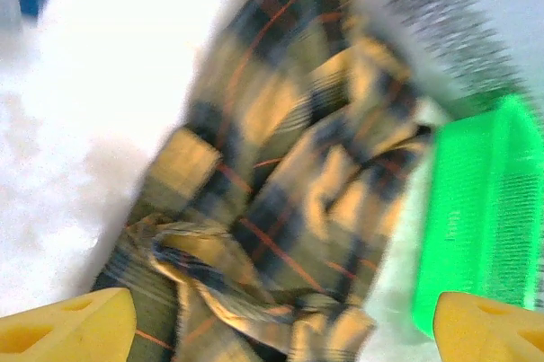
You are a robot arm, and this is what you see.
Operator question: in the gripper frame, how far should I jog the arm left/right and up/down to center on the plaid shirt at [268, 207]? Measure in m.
Shift 0.013 m to the left and 0.069 m down.
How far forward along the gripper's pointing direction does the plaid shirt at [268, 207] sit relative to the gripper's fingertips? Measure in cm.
The plaid shirt at [268, 207]: 17.0 cm.
